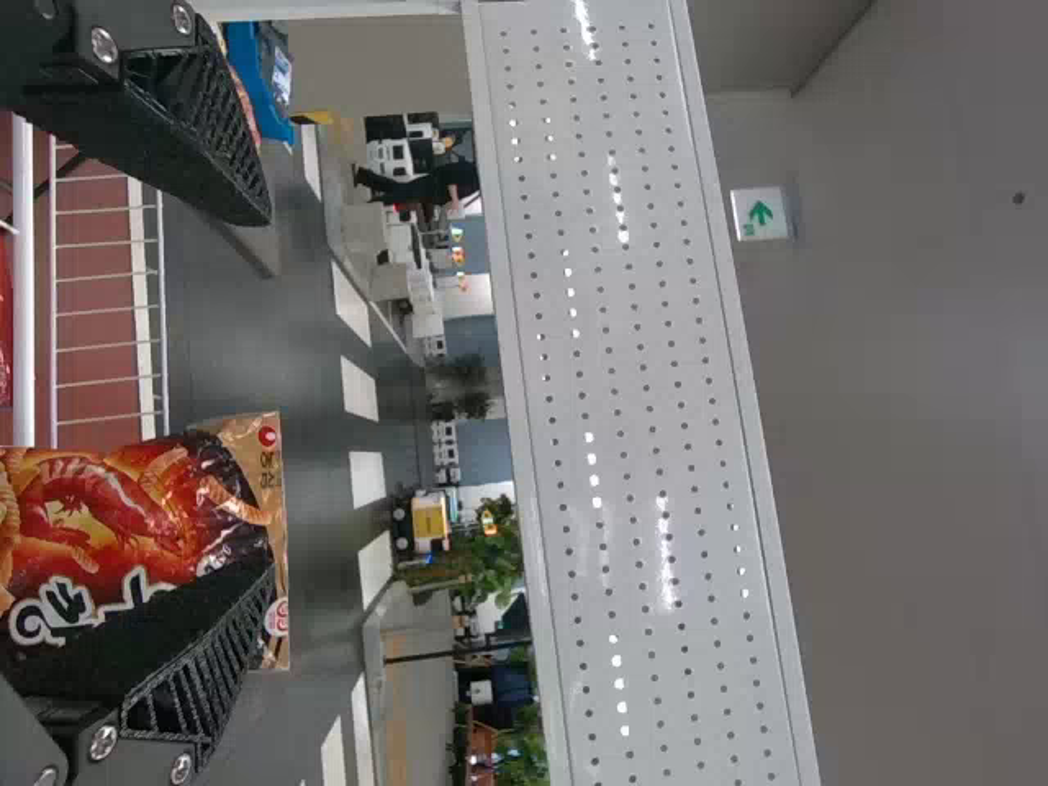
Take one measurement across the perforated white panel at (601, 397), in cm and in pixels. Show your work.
Physical size ≈ 18.8 cm
Opposite edges: (508, 409), (752, 379)
Size in the image = sqrt((752 - 508)^2 + (409 - 379)^2) = 246 px
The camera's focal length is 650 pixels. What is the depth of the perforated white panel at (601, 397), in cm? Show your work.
Depth = focal length * physical size / size in the image = 650 * 18.8 / 246 = 49.7 cm
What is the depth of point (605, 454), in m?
0.48
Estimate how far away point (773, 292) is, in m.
2.62
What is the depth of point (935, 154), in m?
1.82
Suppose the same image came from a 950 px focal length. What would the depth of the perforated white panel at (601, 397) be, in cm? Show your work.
Depth = focal length * physical size / size in the image = 950 * 18.8 / 246 = 72.6 cm
